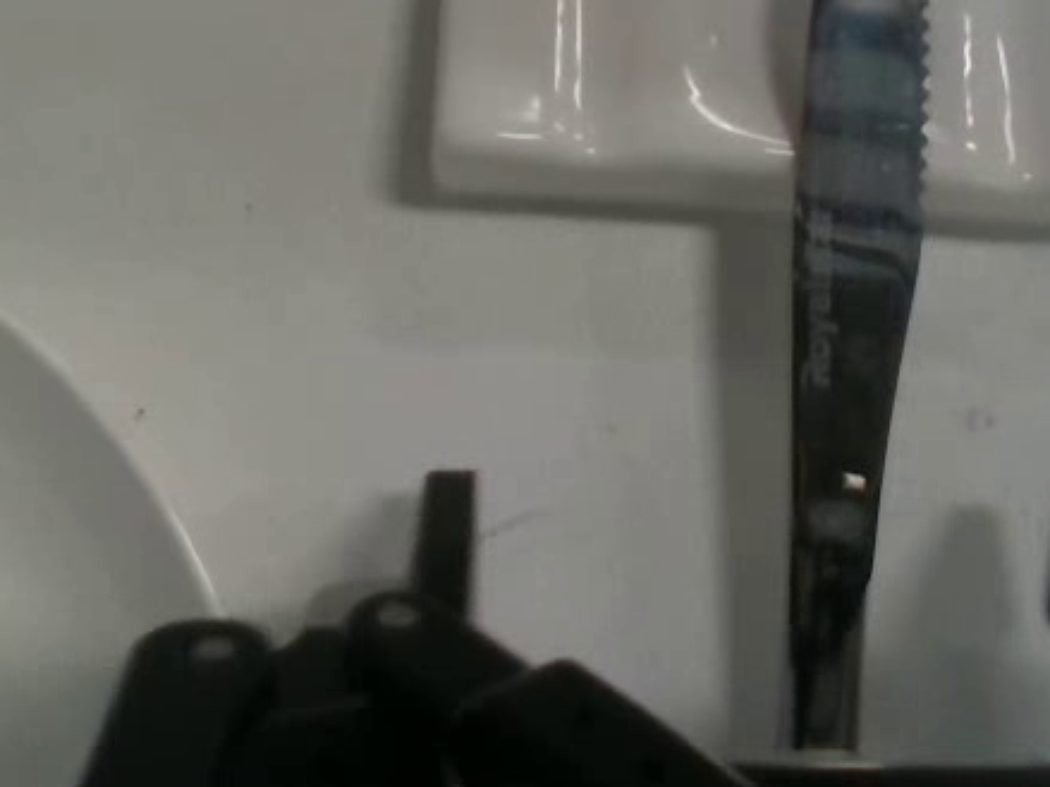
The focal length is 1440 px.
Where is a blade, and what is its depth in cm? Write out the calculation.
Pixel: (867, 70)
Opposite edges: (798, 229), (922, 233)
Size in pixels = √((922 − 798)² + (233 − 229)²) = 124 px
Actual size ≈ 1.8 cm
Depth = focal length × actual size / size in pixels = 1440 × 1.8 / 124 = 20.9 cm
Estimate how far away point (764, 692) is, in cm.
21.3
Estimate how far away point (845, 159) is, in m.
0.203
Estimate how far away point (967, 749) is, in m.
0.214
